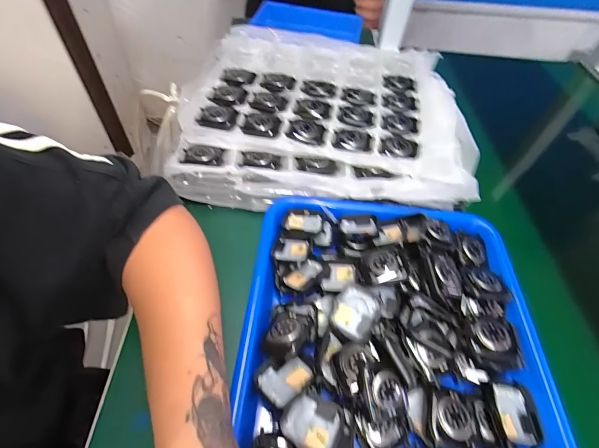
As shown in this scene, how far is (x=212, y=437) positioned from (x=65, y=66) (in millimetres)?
1242

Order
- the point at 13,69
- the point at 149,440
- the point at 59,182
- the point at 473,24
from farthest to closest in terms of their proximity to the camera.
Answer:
the point at 473,24, the point at 13,69, the point at 149,440, the point at 59,182

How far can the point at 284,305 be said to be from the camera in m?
0.303

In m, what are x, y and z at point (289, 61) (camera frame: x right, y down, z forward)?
(-0.016, -0.257, 0.521)

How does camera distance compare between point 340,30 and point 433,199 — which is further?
point 340,30

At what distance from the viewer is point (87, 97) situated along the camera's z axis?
1085mm

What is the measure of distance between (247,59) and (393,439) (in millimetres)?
495

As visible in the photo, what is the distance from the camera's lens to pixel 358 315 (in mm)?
292

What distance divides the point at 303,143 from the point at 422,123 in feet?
0.512

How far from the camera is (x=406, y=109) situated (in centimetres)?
43.3

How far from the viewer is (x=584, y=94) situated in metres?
0.701

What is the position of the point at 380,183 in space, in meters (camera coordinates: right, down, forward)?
(0.089, -0.045, 0.364)

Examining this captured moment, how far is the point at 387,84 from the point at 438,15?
2.812ft

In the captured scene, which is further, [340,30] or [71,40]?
[71,40]

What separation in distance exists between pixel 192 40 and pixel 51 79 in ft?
1.512

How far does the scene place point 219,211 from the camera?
1.261 feet

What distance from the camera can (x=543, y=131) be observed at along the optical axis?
2.492ft

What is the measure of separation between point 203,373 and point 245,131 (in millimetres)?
281

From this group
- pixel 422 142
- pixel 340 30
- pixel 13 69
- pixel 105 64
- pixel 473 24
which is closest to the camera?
pixel 422 142

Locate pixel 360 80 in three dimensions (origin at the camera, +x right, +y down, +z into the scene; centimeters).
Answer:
(9.0, -21.1, 48.8)

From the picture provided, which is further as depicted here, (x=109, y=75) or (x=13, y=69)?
(x=109, y=75)

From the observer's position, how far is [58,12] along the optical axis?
966mm

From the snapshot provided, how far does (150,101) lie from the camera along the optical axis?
1.389 m
